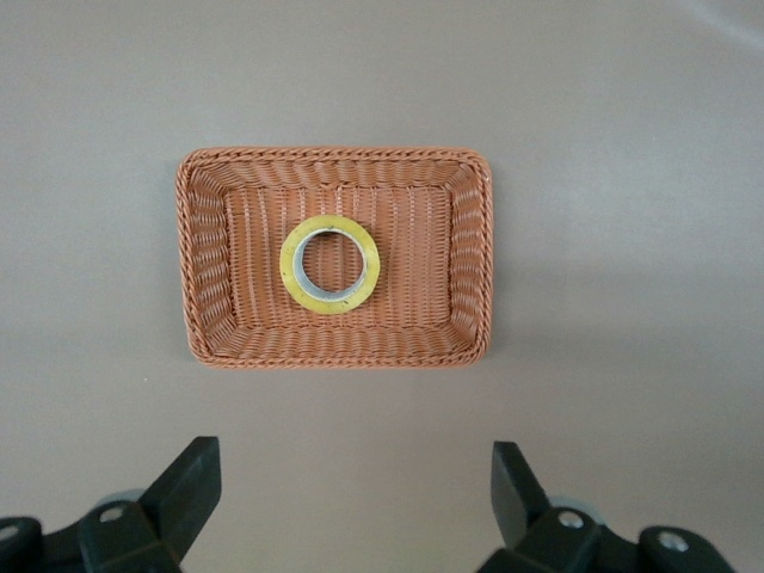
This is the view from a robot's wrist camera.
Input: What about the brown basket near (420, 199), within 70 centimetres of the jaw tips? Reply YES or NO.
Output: YES
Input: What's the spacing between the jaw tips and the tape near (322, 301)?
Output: approximately 37.0 centimetres
